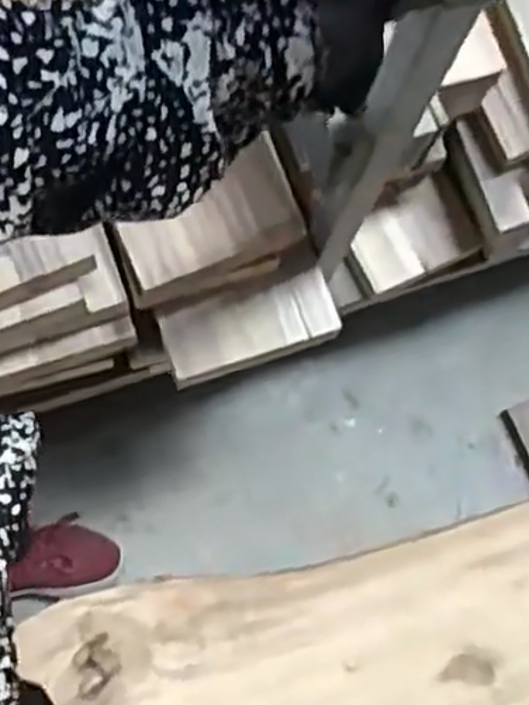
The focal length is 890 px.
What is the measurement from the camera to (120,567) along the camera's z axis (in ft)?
3.812

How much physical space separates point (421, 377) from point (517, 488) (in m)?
0.205

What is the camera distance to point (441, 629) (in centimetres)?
115.8

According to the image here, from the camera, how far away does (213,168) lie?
0.391 meters

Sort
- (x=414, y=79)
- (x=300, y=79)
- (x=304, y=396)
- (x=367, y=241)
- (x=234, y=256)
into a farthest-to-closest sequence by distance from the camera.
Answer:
(x=304, y=396) → (x=367, y=241) → (x=234, y=256) → (x=414, y=79) → (x=300, y=79)

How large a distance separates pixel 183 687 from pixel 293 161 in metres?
0.673

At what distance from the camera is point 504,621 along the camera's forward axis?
1.160 metres

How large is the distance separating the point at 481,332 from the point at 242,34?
3.429 feet

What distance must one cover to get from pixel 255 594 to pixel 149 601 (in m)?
0.136

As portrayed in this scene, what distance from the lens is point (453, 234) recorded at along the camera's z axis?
41.85 inches

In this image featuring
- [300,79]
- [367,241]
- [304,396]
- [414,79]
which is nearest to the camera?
[300,79]

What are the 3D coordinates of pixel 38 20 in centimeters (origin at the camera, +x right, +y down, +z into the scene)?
(-8.2, -12.0, 31.7)

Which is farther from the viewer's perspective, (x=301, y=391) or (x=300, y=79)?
(x=301, y=391)

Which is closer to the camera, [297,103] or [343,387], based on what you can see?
[297,103]

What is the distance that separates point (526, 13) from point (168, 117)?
71.0 centimetres

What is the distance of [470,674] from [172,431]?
511 millimetres

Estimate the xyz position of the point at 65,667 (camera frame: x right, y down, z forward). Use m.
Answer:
(-0.248, 0.392, 1.110)

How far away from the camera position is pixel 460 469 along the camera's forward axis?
4.117 ft

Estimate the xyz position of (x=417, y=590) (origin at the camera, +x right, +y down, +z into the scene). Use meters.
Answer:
(0.198, 0.308, 1.165)

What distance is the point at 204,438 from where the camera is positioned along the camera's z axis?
1275mm

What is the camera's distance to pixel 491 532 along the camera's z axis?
1.187 m

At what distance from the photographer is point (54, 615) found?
1128 mm

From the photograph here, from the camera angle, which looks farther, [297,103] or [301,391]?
[301,391]
